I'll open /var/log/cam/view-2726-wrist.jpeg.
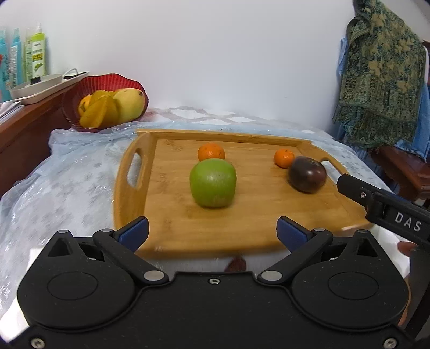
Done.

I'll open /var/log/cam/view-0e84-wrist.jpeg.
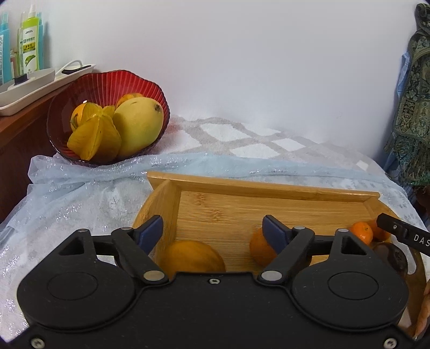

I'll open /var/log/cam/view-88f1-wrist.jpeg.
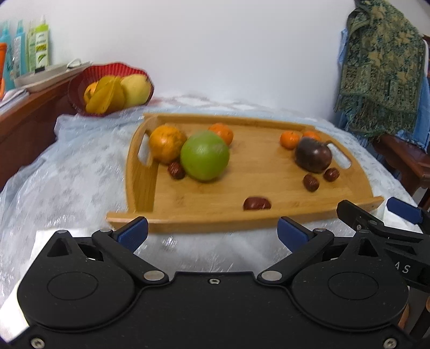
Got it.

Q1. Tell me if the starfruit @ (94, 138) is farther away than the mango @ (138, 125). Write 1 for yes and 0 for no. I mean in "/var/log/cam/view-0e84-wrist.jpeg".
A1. 0

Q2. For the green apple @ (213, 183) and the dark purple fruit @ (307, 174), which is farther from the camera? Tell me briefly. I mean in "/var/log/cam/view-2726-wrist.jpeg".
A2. That would be the dark purple fruit.

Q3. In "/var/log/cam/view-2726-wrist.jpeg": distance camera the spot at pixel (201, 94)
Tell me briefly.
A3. About 646 millimeters from the camera.

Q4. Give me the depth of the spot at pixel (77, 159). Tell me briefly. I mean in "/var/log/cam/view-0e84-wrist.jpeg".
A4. Close to 235 millimeters.

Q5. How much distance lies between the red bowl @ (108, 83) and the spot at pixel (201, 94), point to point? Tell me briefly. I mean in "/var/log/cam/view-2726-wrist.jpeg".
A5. That's roughly 312 millimeters.

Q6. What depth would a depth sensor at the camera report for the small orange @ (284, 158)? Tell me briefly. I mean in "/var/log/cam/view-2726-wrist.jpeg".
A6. It's roughly 333 millimeters from the lens.

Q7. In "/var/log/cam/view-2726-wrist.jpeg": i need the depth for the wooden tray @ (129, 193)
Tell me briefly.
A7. About 221 millimeters from the camera.

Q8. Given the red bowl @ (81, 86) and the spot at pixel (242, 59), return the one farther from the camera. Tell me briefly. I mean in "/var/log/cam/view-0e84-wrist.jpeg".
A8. The spot at pixel (242, 59) is the more distant one.

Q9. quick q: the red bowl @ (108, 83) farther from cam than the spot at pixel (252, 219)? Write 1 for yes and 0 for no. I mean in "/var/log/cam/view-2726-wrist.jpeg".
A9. 1

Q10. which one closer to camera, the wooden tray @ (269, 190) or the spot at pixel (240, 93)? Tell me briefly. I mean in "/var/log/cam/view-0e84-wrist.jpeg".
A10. The wooden tray @ (269, 190) sits closer.

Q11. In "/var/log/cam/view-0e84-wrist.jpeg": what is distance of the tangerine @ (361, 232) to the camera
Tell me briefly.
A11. Approximately 187 millimeters.

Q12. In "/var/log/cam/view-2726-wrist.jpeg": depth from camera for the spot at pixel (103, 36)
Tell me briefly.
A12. 477 millimeters from the camera.

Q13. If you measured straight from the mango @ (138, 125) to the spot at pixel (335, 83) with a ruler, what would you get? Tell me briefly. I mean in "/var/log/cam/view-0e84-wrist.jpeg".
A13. Somewhere around 511 millimeters.

